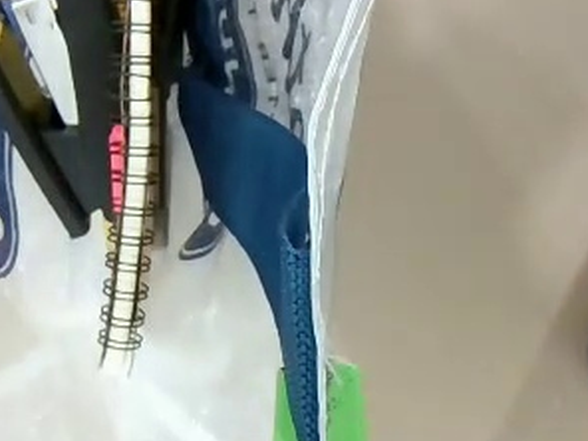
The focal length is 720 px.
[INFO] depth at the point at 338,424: 12cm
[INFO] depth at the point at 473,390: 32cm
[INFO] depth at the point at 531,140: 30cm
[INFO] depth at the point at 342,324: 33cm
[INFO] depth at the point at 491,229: 31cm
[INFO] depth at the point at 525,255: 31cm
